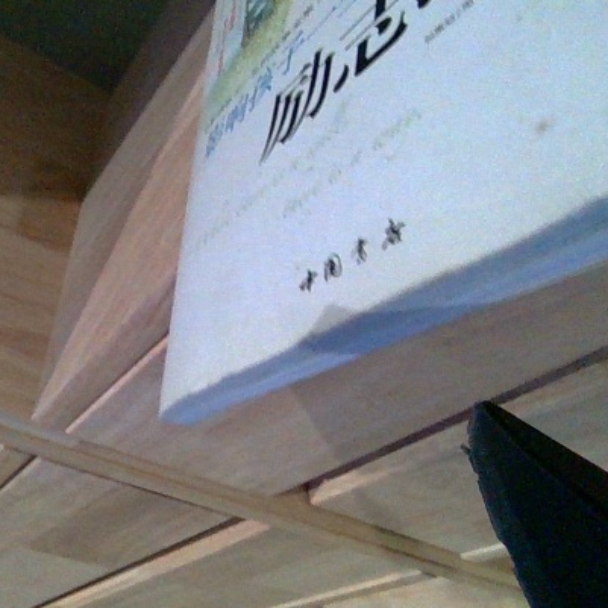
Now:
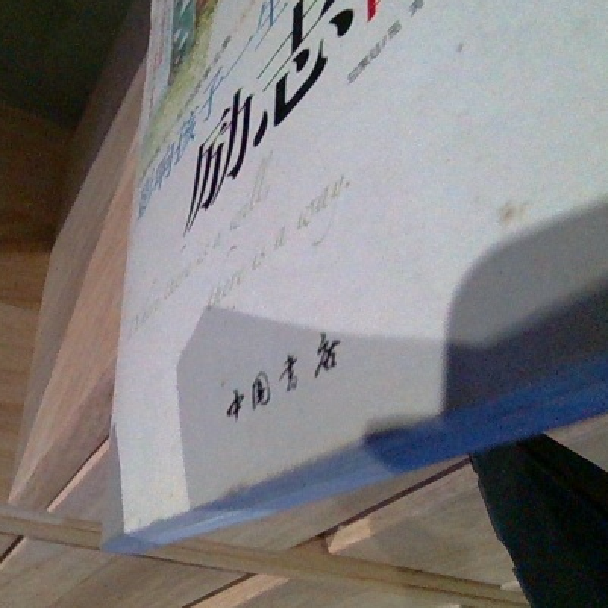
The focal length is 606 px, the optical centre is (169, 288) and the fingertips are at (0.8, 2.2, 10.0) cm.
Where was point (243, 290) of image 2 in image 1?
[319, 198]
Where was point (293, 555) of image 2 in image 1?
[278, 503]
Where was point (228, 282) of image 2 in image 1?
[304, 195]
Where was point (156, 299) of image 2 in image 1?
[227, 216]
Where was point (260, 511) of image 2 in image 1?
[330, 361]
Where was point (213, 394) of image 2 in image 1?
[286, 277]
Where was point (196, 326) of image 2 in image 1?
[271, 230]
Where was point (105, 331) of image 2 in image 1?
[153, 260]
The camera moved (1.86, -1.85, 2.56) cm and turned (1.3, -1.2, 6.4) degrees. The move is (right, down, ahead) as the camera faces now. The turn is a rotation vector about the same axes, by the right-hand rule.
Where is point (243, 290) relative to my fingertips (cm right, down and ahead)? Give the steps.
Match in image 1: (319, 198)
Lens distortion: small
Corrected for the turn = (319, 198) rotated by (-1.3, 1.2, -6.4) degrees = (322, 195)
Disparity in y = 195 − 290 = -95 px
Pixels from centre = 195 − 288 = -93 px
Depth = (focal length × move down − pixels from centre × move ahead) ÷ disparity = (606 × (-1.85) − (-93) × 2.56) ÷ (-95) = (-1121.1 − (-238.08)) ÷ (-95) = -883.02 ÷ (-95) = 9.3 cm
Right of the camera = (x − centre x) × depth ÷ focal length = (243 − 169) × 9.3 ÷ 606 = 1.1 cm
Down from the camera = (y − centre y) × depth ÷ focal length = (290 − 288) × 9.3 ÷ 606 = 0.0 cm
Offset = (right, down, depth) − fingertips = (1.1, 0.0, 9.3) − (0.8, 2.2, 10.0) = (0.3, -2.2, -0.7) cm
Between the fingers? no
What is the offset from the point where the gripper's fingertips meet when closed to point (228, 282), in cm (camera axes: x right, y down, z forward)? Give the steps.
Match in image 1: (304, 195)
Lens distortion: small
Corrected for the turn = (304, 195) rotated by (-1.3, 1.2, -6.4) degrees = (306, 193)
Disparity in y = 193 − 282 = -89 px
Pixels from centre = 193 − 288 = -95 px
Depth = (focal length × move down − pixels from centre × move ahead) ÷ disparity = (606 × (-1.85) − (-95) × 2.56) ÷ (-89) = (-1121.1 − (-243.2)) ÷ (-89) = -877.9 ÷ (-89) = 9.9 cm
Right of the camera = (x − centre x) × depth ÷ focal length = (228 − 169) × 9.9 ÷ 606 = 1.0 cm
Down from the camera = (y − centre y) × depth ÷ focal length = (282 − 288) × 9.9 ÷ 606 = -0.1 cm
Offset = (right, down, depth) − fingertips = (1.0, -0.1, 9.9) − (0.8, 2.2, 10.0) = (0.2, -2.3, -0.1) cm
Between the fingers? no
